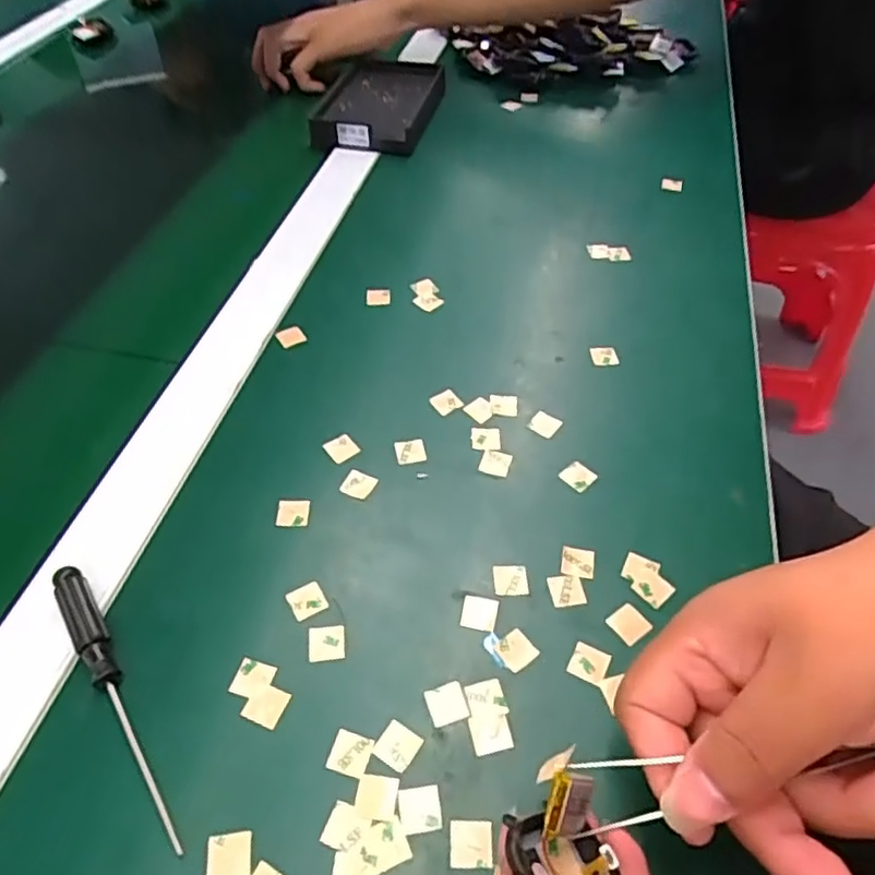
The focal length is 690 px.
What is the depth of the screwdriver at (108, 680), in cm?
28.1
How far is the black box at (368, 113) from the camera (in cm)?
63.0
